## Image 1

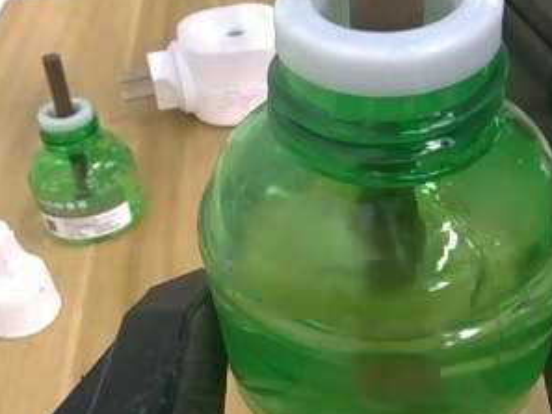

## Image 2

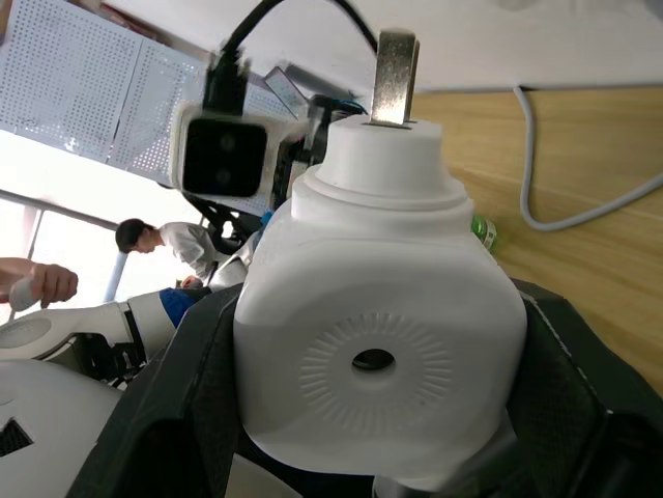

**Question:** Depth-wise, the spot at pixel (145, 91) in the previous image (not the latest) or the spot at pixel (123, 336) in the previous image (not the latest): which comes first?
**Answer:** It looks like the spot at pixel (123, 336) in the previous image (not the latest) is nearer.

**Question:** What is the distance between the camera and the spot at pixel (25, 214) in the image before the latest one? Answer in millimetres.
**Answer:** That's 325 mm.

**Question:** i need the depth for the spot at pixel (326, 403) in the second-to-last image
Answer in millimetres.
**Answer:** That's 80 mm.

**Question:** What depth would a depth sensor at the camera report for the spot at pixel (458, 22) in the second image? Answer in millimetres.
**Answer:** It's about 366 mm away.

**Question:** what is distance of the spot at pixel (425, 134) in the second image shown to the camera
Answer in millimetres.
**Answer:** Around 71 mm.

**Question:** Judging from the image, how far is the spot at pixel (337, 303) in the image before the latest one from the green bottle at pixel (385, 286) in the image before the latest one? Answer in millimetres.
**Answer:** Somewhere around 5 mm.

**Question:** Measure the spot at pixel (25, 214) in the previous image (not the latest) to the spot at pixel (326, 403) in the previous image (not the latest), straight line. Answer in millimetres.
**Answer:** roughly 272 mm

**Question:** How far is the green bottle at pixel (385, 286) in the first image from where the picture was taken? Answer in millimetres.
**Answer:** Its depth is about 71 mm.

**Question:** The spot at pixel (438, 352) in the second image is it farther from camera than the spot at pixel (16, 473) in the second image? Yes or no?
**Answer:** No

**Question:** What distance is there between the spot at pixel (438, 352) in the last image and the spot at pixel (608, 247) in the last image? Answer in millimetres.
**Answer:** Somewhere around 314 mm.

